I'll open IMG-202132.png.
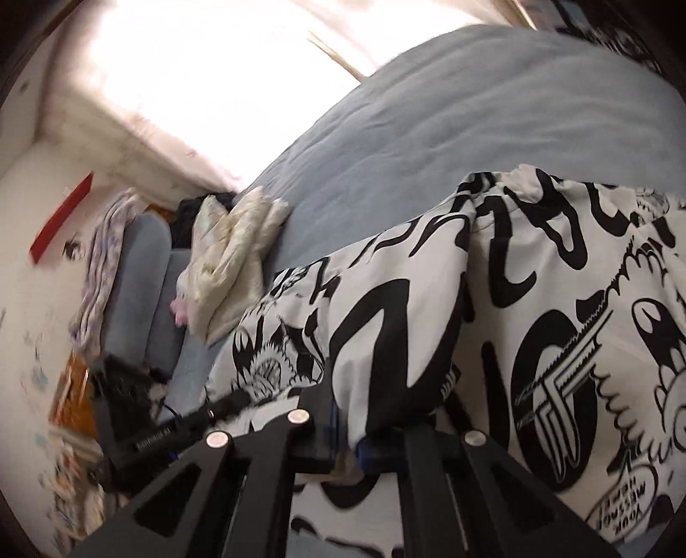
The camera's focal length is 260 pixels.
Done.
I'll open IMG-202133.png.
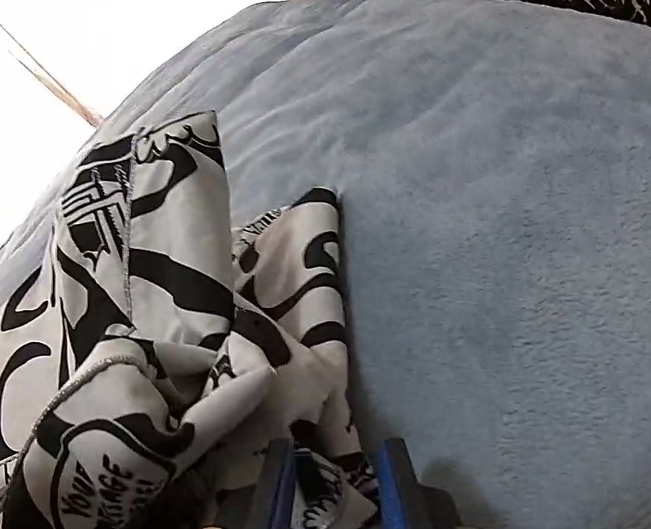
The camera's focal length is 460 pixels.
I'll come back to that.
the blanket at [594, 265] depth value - 14.9 cm.
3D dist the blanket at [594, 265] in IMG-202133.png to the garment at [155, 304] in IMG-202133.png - 15.2 cm.
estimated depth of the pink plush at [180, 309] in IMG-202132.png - 85.1 cm.
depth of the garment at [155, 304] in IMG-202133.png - 13.4 cm.
